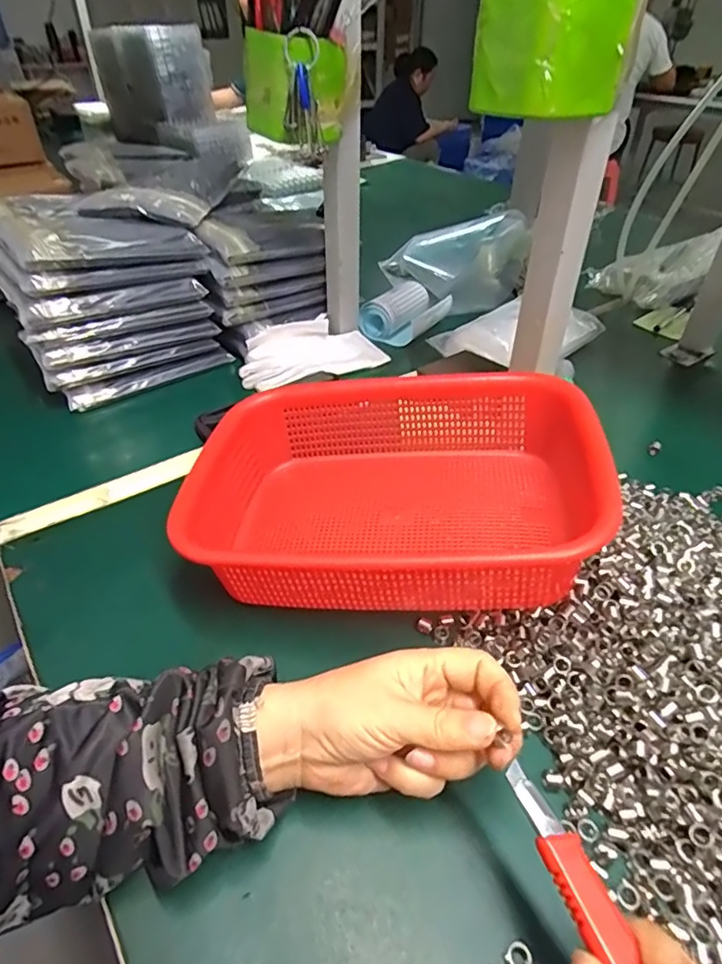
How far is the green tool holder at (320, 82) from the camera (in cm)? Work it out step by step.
Opposite edges: (295, 30), (295, 143)
Real span ≈ 10.3 cm
Span in pixels = 143 − 30 = 113 px
Focal length ≈ 560 px
Depth = focal length × real span ÷ span in pixels = 560 × 10.3 ÷ 113 = 51.0 cm
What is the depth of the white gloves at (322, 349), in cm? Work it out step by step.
Opposite edges: (241, 385), (387, 354)
Real span ≈ 17.8 cm
Span in pixels = √((387 − 241)² + (385 − 354)²) = 149 px
Depth = focal length × real span ÷ span in pixels = 560 × 17.8 ÷ 149 = 66.9 cm
